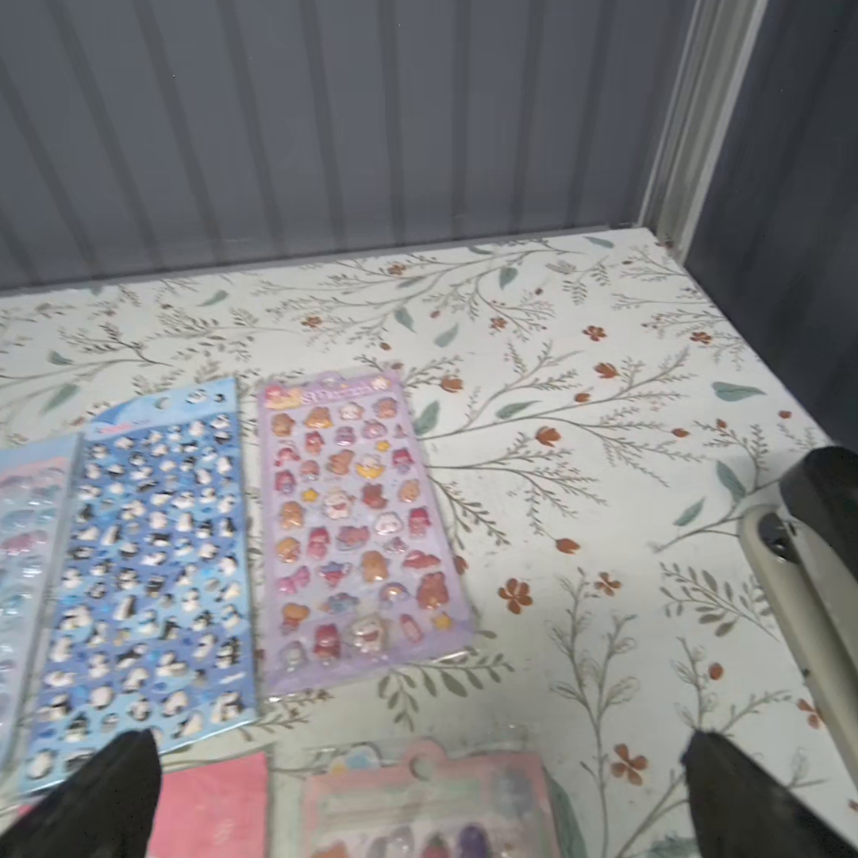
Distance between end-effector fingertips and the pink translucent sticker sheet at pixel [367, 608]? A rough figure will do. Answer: My estimate: 0.17 m.
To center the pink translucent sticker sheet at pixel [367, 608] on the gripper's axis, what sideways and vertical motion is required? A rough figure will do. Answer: Go 0.03 m to the left and 0.09 m down.
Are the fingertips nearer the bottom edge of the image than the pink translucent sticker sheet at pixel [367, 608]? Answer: Yes.
